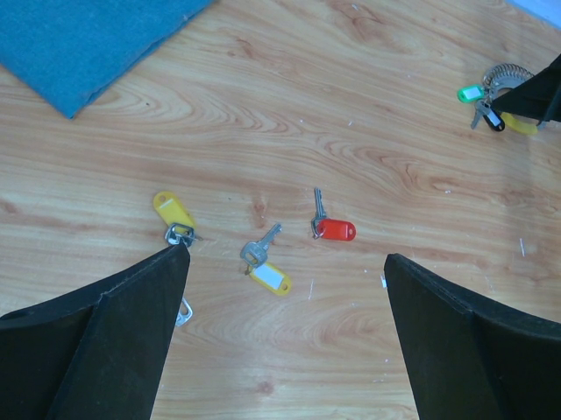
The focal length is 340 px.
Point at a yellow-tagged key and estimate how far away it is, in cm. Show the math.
Location: (266, 275)
Edge pixels: (257, 267), (289, 290)
Size in the image = √((289 - 257)² + (290 - 267)²) = 39 px
Actual size ≈ 4.1 cm
Depth = focal length · actual size / size in the image = 340 · 4.1 / 39 = 35.7 cm
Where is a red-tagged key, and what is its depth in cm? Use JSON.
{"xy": [330, 229], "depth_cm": 37.3}
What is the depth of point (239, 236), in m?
0.339
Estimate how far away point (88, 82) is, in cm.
29.2
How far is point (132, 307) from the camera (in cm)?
9.8
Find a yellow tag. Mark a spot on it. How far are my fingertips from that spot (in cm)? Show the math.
Where the fingertips would meet: at (284, 255), depth ≈ 14.9 cm
Yellow tag: at (168, 206), depth ≈ 31.6 cm
Ahead = object depth - fingertip depth = 31.6 - 14.9 = 16.7 cm
Right of the fingertips ≈ -10.7 cm
Down from the fingertips ≈ -2.5 cm
Total distance = √(ahead² + right² + down²) = √(16.7² + (-10.7)² + (-2.5)²) = 20.0 cm
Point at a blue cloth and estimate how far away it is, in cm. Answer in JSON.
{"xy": [68, 47], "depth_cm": 28.8}
